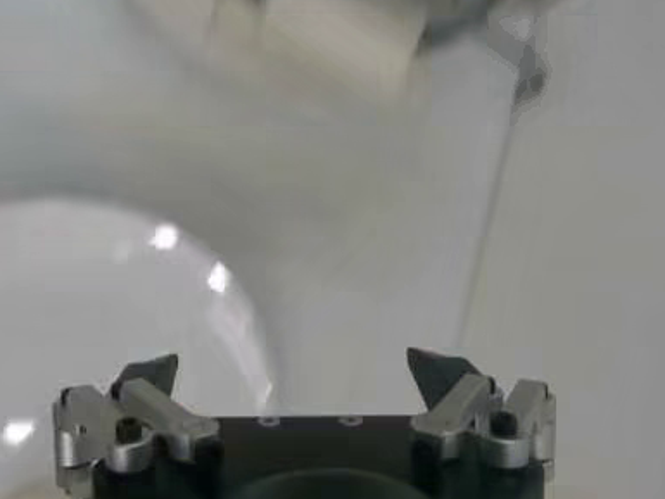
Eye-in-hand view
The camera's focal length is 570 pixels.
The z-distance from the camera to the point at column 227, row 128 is 438 millimeters.
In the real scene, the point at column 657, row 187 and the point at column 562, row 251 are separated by 130 millimeters, point to point.
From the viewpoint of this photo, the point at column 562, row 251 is 574 millimeters away.
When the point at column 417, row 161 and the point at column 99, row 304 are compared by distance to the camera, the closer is the point at column 99, row 304.
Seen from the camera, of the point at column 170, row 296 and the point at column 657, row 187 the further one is the point at column 657, row 187.
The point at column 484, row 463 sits 155 millimeters from the camera.
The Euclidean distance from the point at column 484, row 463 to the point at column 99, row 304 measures 313 millimeters.
